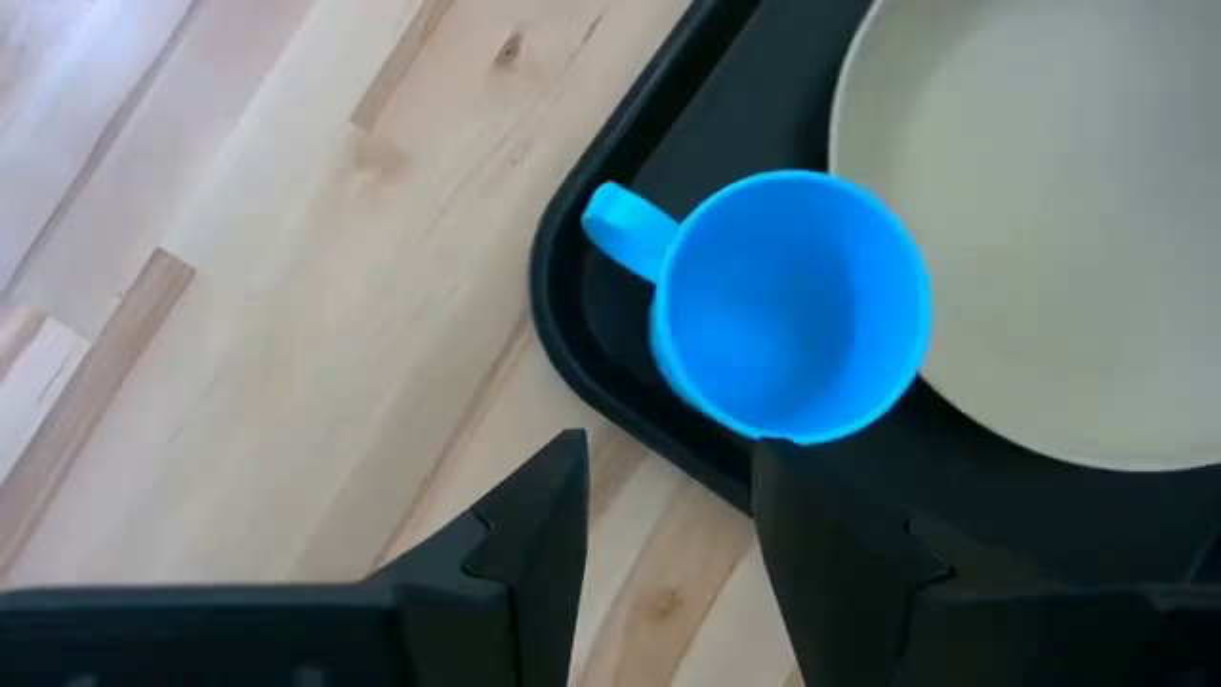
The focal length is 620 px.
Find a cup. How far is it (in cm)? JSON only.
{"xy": [792, 327], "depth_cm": 28.2}
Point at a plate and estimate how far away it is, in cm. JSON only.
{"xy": [1033, 210], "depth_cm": 29.9}
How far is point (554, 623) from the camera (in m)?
0.08
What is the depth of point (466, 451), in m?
0.29
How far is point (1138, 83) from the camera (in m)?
0.30
